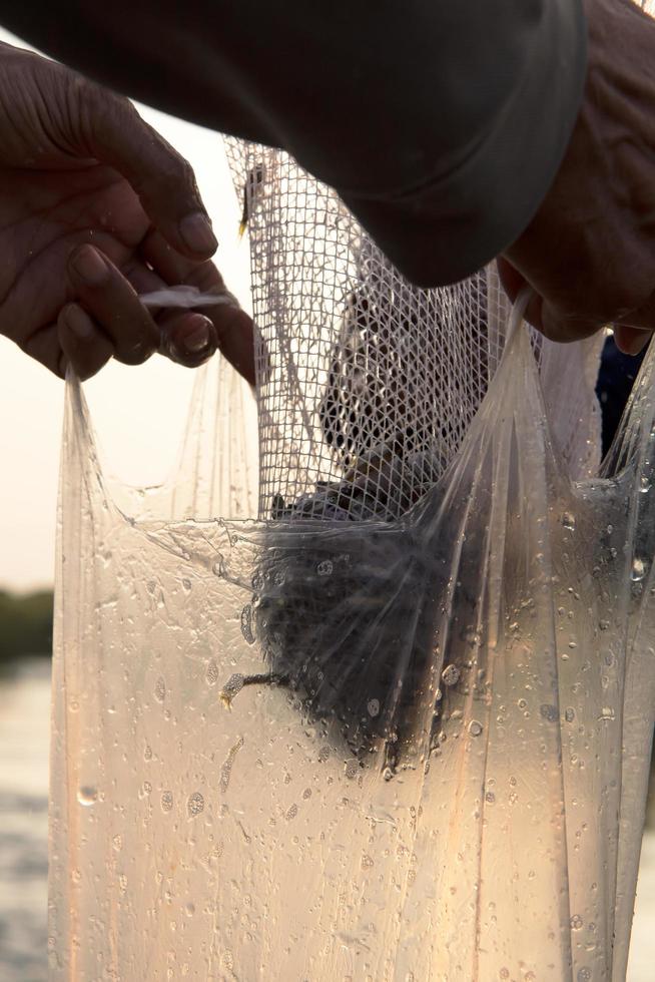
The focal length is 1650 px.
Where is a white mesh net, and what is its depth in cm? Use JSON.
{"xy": [374, 356], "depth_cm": 60.8}
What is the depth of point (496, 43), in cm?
44.2
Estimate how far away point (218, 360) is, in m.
0.711
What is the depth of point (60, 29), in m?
0.432
